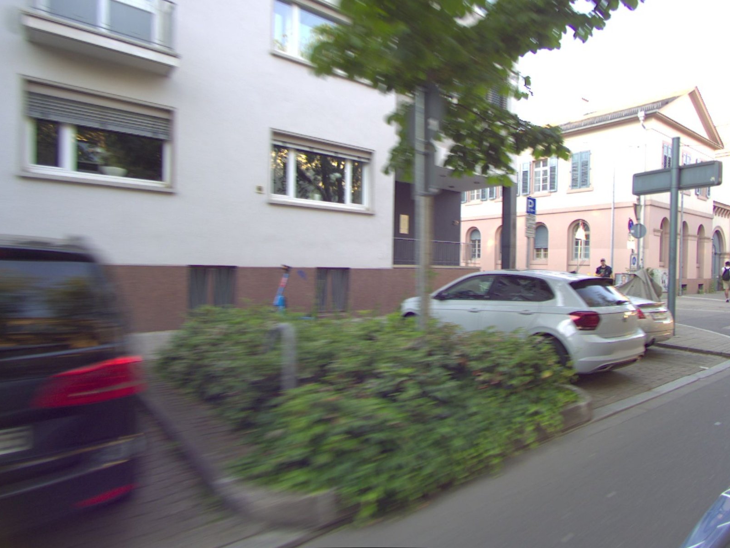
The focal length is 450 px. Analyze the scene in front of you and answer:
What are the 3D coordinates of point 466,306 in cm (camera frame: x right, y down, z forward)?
(155, 47, 685)

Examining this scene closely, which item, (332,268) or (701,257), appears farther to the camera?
(701,257)

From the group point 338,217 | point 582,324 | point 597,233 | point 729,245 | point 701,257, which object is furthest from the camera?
point 729,245

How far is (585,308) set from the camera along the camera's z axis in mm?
5531

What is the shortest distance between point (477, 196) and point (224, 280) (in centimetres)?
2419

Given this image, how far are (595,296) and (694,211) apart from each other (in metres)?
24.5

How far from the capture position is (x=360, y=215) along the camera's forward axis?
433 inches

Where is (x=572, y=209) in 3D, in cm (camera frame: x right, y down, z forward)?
(1146, -342, 2474)

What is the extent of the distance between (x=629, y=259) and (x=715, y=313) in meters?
8.00

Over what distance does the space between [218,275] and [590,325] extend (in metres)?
6.82

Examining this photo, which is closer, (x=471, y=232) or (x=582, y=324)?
(x=582, y=324)

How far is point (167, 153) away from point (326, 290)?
4345 millimetres

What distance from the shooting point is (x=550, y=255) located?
85.3 feet

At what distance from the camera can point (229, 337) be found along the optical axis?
5.43 meters

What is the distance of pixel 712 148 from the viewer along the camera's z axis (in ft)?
85.6

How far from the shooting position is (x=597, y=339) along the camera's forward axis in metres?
5.45

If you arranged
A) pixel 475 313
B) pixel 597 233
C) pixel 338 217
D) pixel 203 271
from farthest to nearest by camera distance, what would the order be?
1. pixel 597 233
2. pixel 338 217
3. pixel 203 271
4. pixel 475 313

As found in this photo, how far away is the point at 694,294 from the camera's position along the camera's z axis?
22.5 metres

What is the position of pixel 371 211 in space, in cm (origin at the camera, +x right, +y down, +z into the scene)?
(15, -149, 1123)

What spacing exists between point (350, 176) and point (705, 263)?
25.6 metres

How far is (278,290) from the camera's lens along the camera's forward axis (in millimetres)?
9475

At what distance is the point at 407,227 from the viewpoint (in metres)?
15.2

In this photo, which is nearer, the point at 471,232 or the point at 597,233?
the point at 597,233
